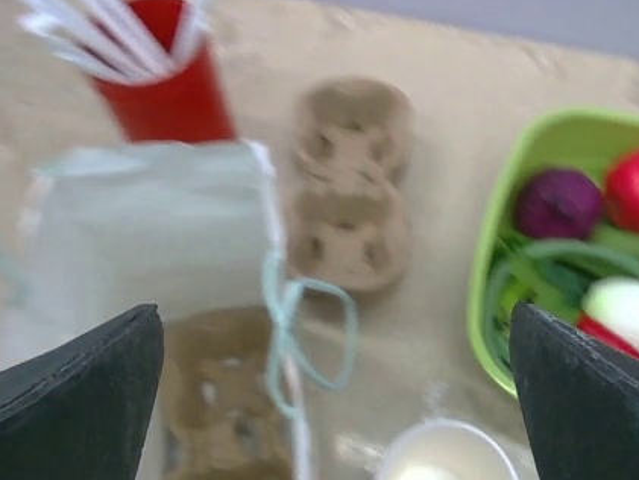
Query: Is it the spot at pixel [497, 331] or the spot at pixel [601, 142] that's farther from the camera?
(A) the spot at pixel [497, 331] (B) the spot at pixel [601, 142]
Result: B
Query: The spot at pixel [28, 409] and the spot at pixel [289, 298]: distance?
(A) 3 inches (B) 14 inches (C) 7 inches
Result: C
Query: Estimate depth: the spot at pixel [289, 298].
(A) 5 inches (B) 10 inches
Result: B
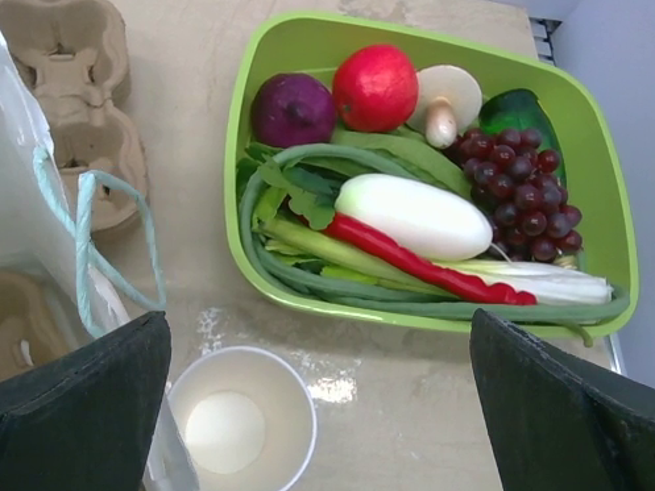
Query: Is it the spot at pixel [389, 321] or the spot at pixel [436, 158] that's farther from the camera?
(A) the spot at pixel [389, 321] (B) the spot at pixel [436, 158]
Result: B
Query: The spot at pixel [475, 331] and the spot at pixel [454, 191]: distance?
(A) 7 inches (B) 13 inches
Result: B
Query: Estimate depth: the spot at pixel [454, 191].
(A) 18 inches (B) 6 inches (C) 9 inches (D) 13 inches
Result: A
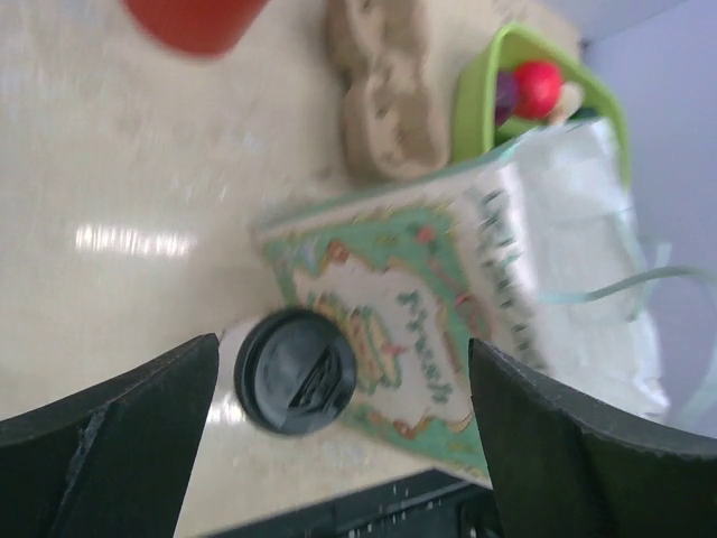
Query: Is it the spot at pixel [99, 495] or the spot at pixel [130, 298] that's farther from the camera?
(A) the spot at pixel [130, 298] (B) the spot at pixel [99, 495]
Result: A
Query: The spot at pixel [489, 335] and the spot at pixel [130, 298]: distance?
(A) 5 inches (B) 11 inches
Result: B
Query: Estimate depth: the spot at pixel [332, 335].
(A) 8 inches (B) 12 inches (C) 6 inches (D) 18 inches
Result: B
